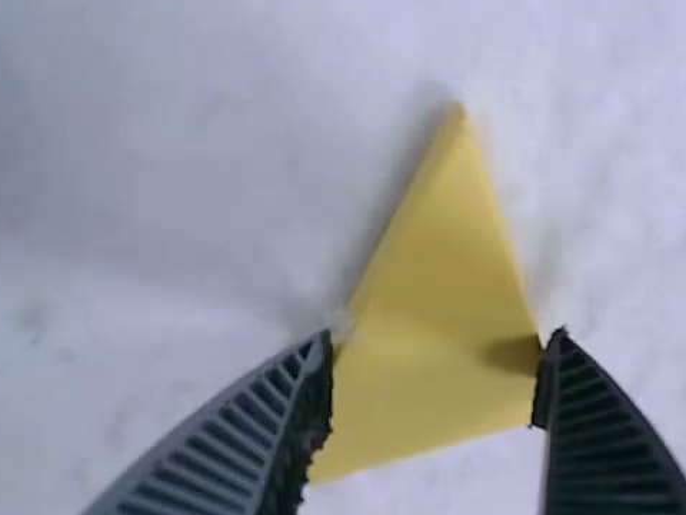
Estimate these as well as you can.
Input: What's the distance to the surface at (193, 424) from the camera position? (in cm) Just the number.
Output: 9.9
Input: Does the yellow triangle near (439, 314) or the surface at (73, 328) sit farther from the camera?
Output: surface at (73, 328)
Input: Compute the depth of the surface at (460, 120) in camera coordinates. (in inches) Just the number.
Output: 4.1
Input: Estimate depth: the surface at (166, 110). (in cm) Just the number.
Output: 11.1
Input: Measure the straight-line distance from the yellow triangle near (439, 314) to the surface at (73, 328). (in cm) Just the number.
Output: 7.9
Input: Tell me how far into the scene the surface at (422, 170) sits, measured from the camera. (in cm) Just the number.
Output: 11.2
